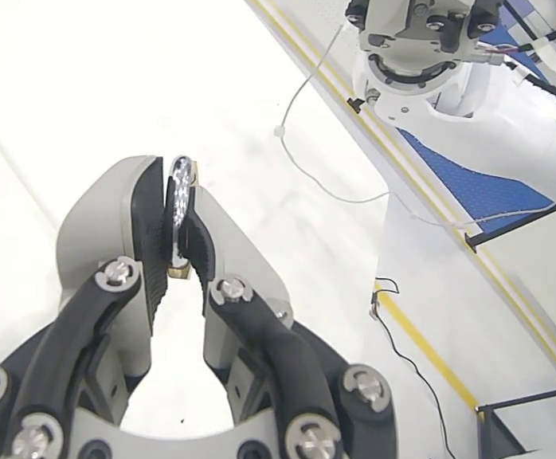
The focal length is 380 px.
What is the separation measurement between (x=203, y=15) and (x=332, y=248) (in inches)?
14.30

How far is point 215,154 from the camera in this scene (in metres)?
0.39

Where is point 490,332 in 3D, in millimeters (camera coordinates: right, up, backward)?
(1438, -704, -3036)

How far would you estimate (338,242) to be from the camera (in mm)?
513

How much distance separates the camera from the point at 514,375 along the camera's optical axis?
118.35 inches

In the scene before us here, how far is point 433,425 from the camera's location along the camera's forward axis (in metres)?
1.95

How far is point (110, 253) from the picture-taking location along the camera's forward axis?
8.8cm

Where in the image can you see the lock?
(181, 179)

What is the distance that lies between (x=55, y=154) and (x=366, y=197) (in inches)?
20.23

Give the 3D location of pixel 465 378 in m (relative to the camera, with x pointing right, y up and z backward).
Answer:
(1.011, -0.815, -2.406)

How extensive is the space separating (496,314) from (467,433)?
1428 millimetres

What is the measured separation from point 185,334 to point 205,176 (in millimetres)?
153

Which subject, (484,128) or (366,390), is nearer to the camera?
(366,390)

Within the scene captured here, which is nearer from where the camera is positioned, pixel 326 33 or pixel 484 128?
pixel 484 128

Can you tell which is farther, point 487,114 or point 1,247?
point 487,114

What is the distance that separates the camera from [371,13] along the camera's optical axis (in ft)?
0.73

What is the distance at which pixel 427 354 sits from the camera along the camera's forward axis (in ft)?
7.21

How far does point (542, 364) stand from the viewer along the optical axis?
11.687 ft
